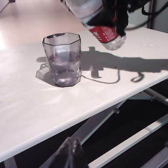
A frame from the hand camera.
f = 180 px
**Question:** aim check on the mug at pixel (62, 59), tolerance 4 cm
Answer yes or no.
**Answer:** no

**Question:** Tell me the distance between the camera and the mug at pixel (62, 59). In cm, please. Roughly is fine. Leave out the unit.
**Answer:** 37

